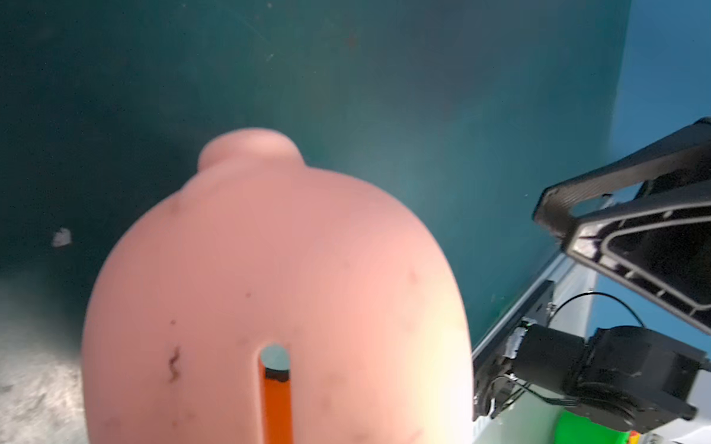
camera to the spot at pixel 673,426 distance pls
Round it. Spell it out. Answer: thirty-nine centimetres
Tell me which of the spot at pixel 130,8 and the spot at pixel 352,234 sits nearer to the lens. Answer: the spot at pixel 352,234
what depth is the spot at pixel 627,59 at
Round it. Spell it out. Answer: fifty-six centimetres
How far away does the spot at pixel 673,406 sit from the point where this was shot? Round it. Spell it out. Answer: thirty-eight centimetres
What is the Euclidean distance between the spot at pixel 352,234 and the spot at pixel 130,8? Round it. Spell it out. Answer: twelve centimetres
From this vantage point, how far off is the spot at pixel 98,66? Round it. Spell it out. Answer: thirteen centimetres
